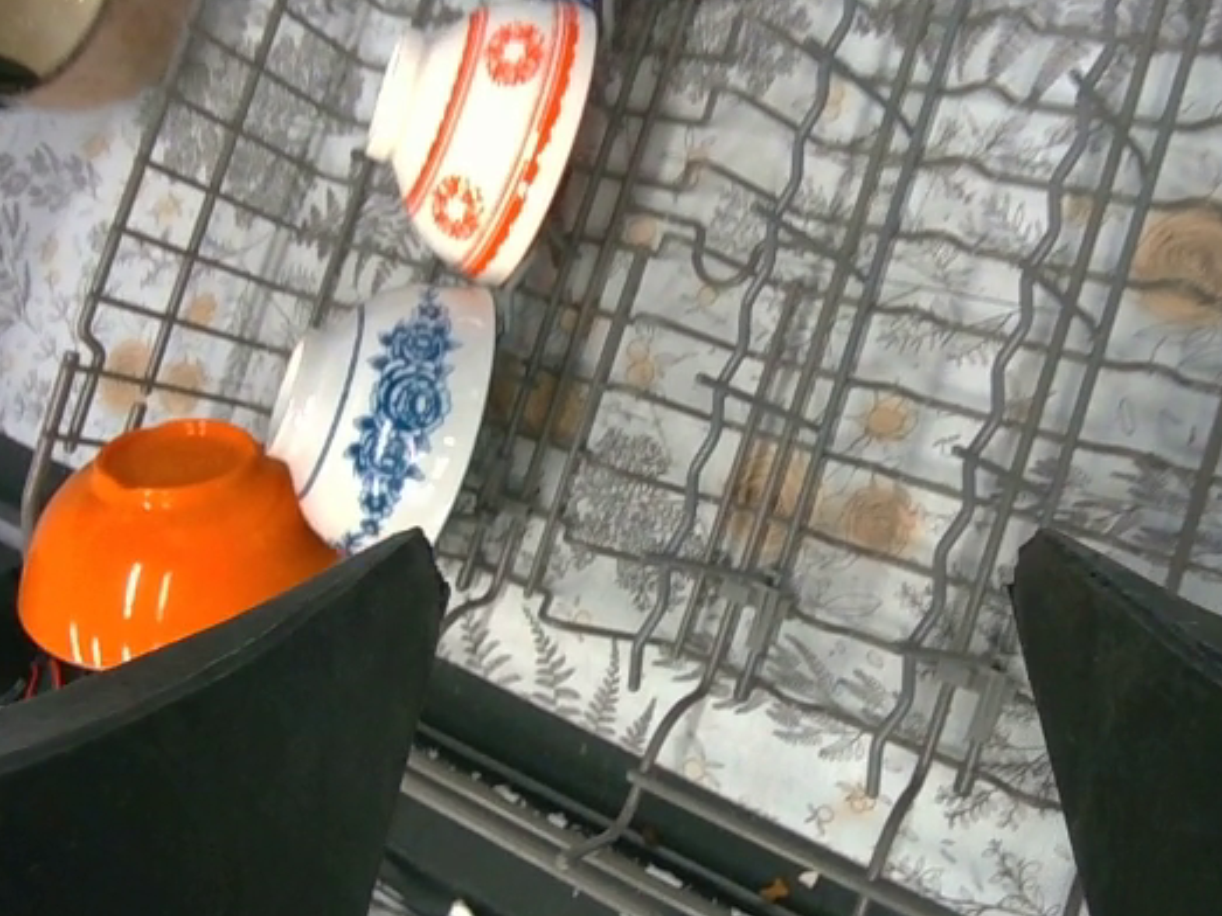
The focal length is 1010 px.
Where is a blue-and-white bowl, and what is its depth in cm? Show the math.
Location: (379, 407)
Edges: (281, 383), (475, 436)
Size in pixels = sqrt((475 - 281)**2 + (436 - 383)**2) = 201 px
Physical size ~ 7.2 cm
Distance from the camera = focal length * physical size / size in pixels = 1010 * 7.2 / 201 = 36.2 cm
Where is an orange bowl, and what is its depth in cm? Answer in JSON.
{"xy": [171, 536], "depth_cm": 35.4}
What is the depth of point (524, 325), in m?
0.44
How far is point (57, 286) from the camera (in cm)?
55.1
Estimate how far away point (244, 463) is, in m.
0.38
